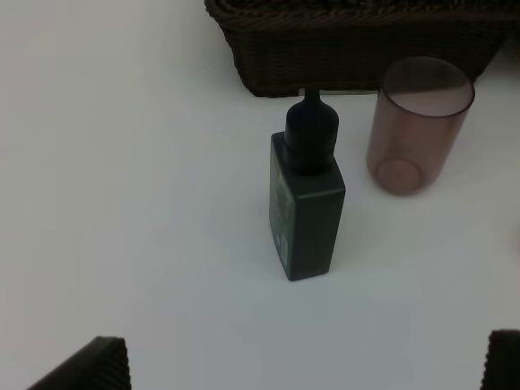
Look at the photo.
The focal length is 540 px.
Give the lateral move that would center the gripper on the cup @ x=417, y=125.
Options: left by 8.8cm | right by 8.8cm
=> right by 8.8cm
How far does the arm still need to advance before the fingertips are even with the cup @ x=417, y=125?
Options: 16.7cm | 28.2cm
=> 28.2cm
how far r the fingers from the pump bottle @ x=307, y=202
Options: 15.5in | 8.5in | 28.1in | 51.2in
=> 8.5in
